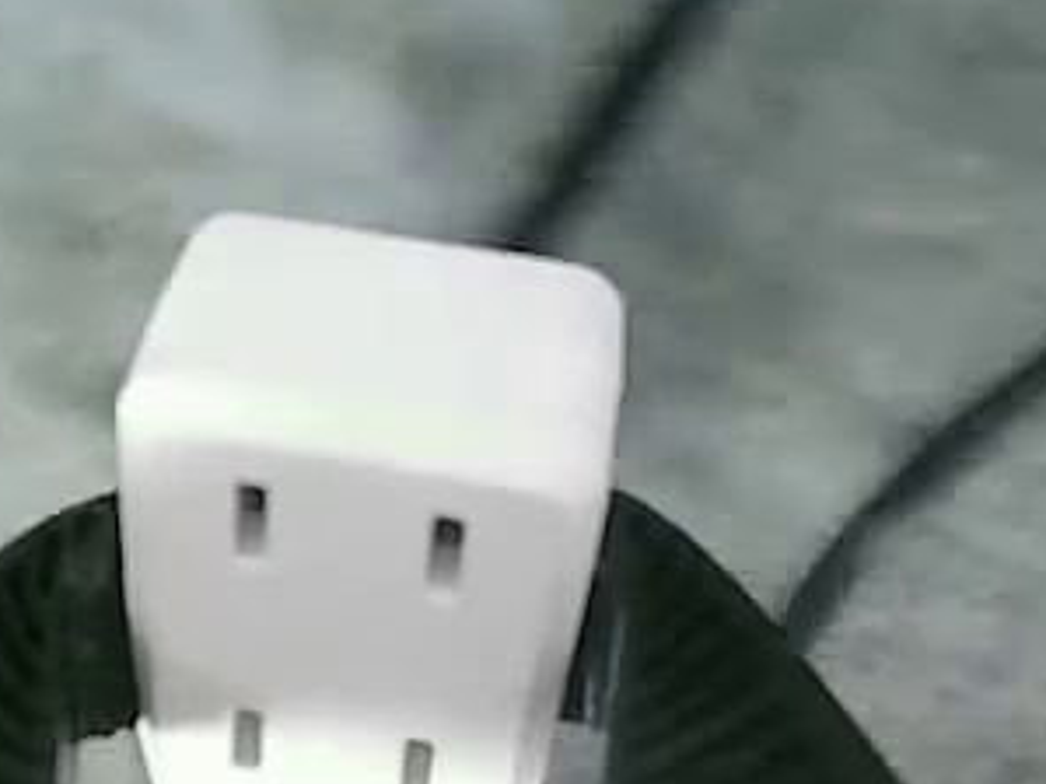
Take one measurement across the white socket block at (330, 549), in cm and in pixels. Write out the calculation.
True size ~ 3.5 cm
Opposite edges: (120, 514), (589, 592)
Size in the image = sqrt((589 - 120)**2 + (592 - 514)**2) = 475 px
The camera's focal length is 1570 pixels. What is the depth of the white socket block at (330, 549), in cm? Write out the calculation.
Depth = focal length * true size / size in the image = 1570 * 3.5 / 475 = 11.6 cm
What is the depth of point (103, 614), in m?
0.118
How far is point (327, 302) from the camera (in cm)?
11.3
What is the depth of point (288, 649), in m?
0.120
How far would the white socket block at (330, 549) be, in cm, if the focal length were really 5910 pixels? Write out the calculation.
Depth = focal length * true size / size in the image = 5910 * 3.5 / 475 = 43.5 cm
